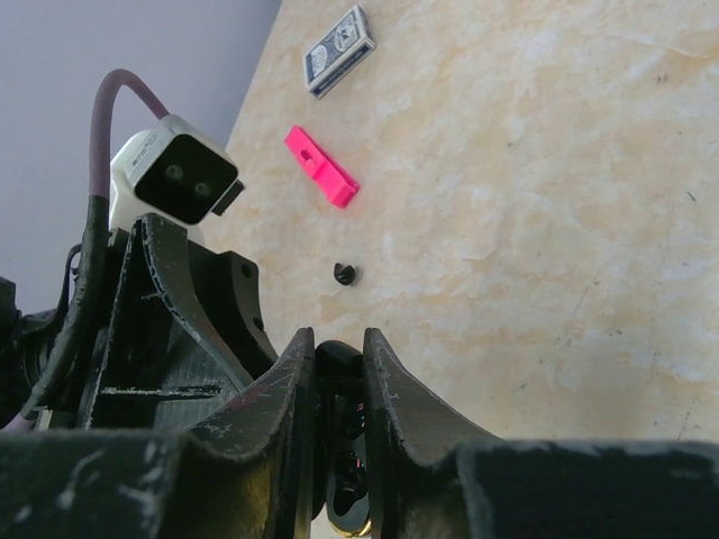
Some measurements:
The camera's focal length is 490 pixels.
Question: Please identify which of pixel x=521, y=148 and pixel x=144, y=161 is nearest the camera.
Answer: Pixel x=144, y=161.

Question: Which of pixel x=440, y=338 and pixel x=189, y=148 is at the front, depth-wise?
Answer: Pixel x=189, y=148.

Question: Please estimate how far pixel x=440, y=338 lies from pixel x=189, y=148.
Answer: 0.21 m.

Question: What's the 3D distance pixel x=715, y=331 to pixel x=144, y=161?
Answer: 0.29 m.

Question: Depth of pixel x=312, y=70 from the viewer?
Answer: 0.56 m.

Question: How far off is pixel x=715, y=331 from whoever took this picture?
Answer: 0.24 m.

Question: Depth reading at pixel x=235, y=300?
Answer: 0.23 m.

